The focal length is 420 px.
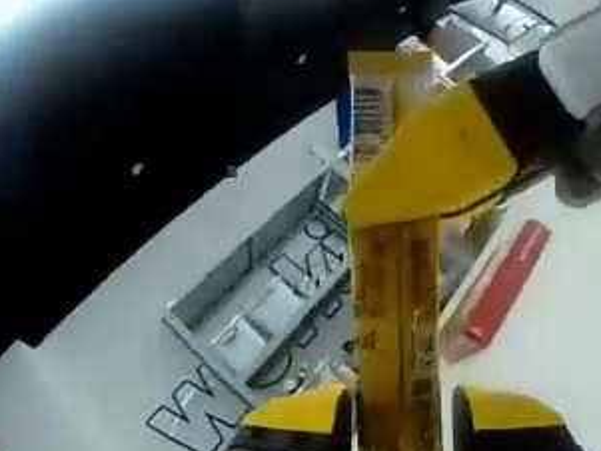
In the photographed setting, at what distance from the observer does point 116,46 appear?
2102mm

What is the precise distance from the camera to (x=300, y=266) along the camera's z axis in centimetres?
311.9

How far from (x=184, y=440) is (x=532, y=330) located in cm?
243.6

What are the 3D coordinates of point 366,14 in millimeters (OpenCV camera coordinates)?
(528, -1956, 3568)

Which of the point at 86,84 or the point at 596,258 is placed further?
the point at 86,84

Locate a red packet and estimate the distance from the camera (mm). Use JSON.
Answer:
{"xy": [498, 284], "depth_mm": 577}

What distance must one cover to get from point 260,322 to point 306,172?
4.966 ft

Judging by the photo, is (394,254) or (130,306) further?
(130,306)

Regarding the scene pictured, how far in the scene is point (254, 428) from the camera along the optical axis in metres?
0.090

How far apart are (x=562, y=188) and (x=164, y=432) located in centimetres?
271.0

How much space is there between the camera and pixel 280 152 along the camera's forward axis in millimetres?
3698

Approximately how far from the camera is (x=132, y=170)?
281.6cm

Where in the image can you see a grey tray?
(268,278)

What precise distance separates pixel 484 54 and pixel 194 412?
4.392 meters

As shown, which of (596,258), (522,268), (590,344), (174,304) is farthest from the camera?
(174,304)

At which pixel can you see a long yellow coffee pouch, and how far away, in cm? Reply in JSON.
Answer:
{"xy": [396, 332], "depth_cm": 11.0}

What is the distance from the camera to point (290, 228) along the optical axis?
3.150m

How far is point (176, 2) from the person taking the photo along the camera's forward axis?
86.12 inches

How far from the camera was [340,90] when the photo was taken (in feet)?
13.496

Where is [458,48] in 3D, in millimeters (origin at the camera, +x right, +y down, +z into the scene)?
(1672, -1971, 4152)
